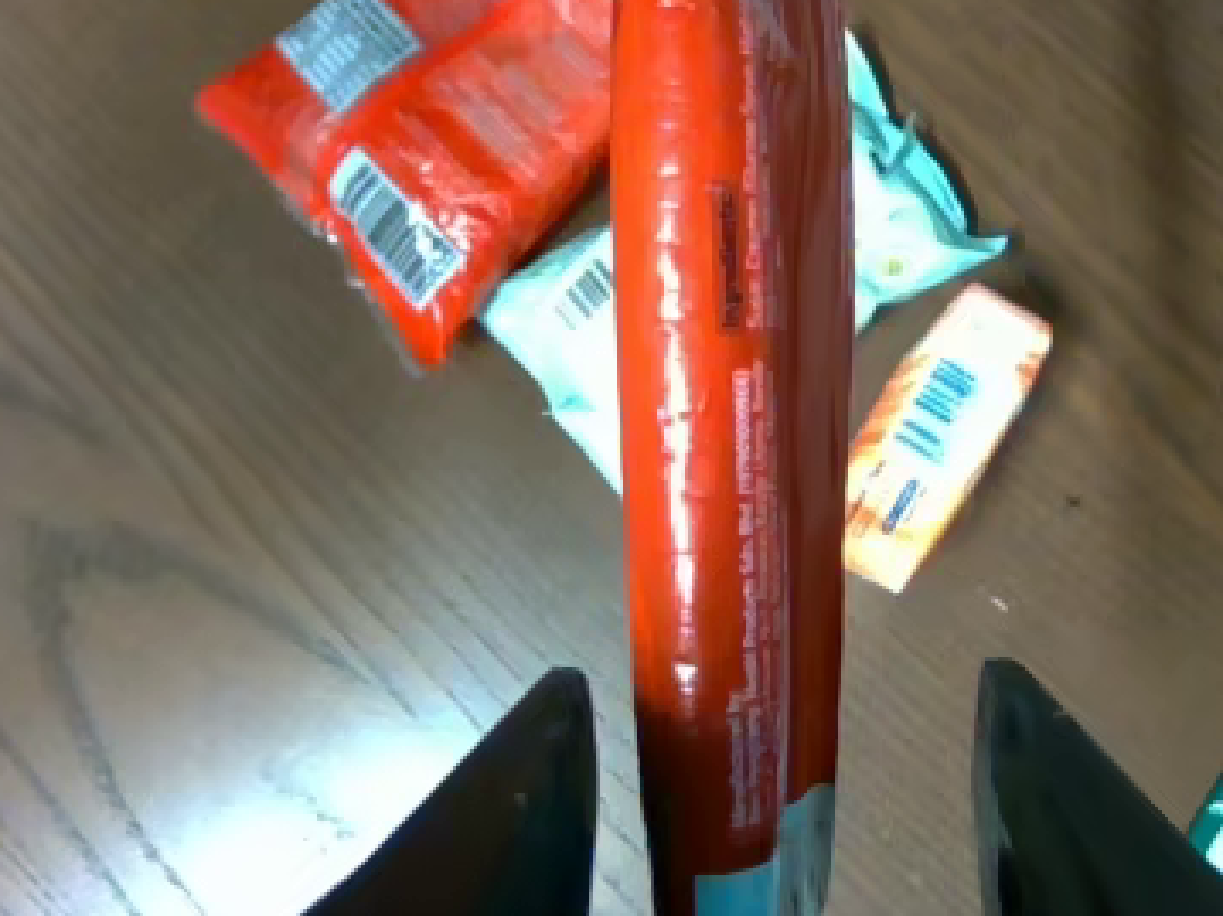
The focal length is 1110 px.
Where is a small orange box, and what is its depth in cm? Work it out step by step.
Pixel: (965, 376)
Edges: (878, 405), (983, 467)
Span in the image = √((983 − 878)² + (467 − 405)²) = 122 px
Physical span ≈ 2.9 cm
Depth = focal length × physical span / span in the image = 1110 × 2.9 / 122 = 26.4 cm
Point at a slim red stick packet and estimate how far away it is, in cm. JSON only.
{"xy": [730, 69], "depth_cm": 8.1}
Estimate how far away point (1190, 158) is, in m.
0.329
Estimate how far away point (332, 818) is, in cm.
30.1
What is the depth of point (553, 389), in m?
0.308
